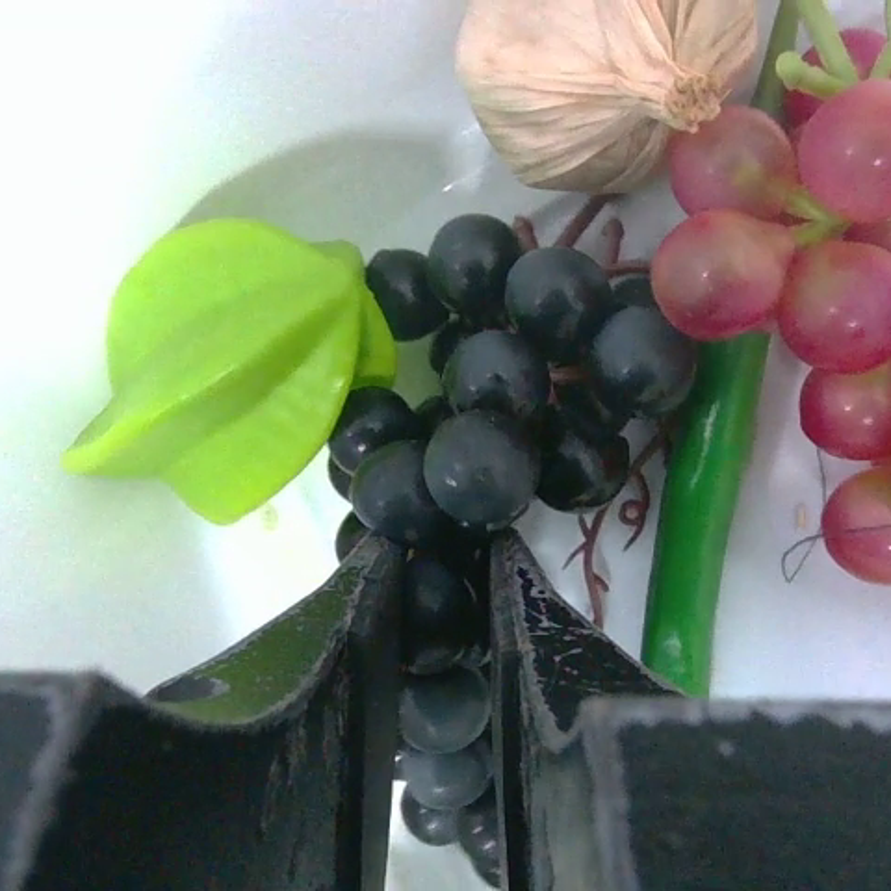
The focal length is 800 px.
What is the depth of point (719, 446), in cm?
14.6
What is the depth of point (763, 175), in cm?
11.1
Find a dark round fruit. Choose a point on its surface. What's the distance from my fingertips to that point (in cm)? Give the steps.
Where the fingertips would meet: pixel (451, 544), depth ≈ 14.9 cm
Dark round fruit: pixel (396, 268), depth ≈ 15.2 cm
Forward = object depth - fingertip depth = 15.2 - 14.9 = 0.3 cm
Right of the fingertips ≈ -1.1 cm
Down from the fingertips ≈ -5.2 cm
Total distance = √(forward² + right² + down²) = √(0.3² + (-1.1)² + (-5.2)²) = 5.3 cm
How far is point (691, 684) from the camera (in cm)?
15.7
